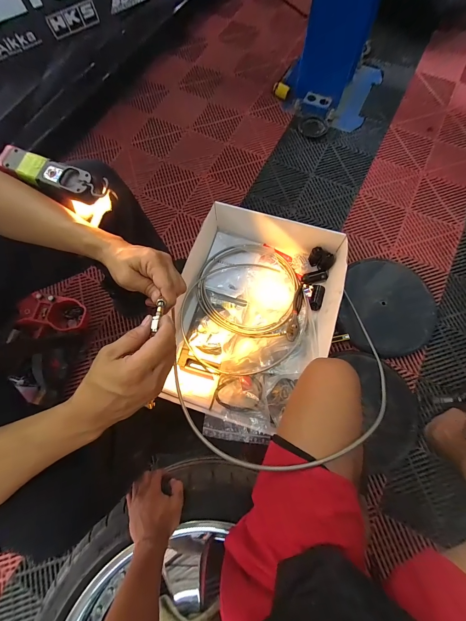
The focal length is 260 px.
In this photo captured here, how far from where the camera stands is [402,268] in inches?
36.03

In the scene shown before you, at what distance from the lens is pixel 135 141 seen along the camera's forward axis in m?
1.184

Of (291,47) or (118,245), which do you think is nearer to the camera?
(118,245)

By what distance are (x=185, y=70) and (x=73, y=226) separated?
4.690 ft

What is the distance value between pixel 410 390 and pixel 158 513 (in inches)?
29.99

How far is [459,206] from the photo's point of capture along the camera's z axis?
3.302ft

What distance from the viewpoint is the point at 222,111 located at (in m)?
1.220

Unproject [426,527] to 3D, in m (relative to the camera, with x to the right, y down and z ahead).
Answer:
(0.501, 0.561, 0.680)

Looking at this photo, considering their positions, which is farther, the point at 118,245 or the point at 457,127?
the point at 457,127

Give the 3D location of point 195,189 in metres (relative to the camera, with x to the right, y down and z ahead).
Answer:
(-0.157, -0.502, 1.086)

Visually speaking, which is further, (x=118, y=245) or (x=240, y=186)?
(x=240, y=186)

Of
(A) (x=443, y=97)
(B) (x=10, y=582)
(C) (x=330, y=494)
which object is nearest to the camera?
(C) (x=330, y=494)

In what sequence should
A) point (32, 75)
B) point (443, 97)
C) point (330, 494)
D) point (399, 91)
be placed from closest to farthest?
point (330, 494) → point (32, 75) → point (399, 91) → point (443, 97)

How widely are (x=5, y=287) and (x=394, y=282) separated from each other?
107.2cm

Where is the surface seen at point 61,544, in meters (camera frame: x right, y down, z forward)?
(-0.199, 0.272, 0.305)

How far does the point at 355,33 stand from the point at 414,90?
1.507ft

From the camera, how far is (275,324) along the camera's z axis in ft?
2.771

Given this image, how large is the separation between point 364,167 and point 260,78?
2.280 feet

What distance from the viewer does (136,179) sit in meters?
1.092

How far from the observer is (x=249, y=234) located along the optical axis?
0.959 meters

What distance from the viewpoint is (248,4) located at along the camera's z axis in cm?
139.4

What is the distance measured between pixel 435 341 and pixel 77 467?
0.996m

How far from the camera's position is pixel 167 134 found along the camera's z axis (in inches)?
47.13
